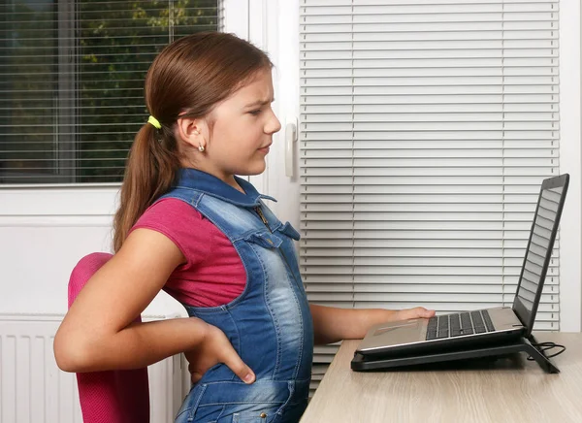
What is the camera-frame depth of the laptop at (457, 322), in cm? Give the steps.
Opposite edges: (359, 354), (569, 174)
Real span parallel to the image plane ≈ 42.9 cm
Apparent span = √((569 − 359)² + (354 − 174)²) = 277 px
Focal length ≈ 790 px
Depth = focal length × real span ÷ apparent span = 790 × 42.9 ÷ 277 = 122.4 cm
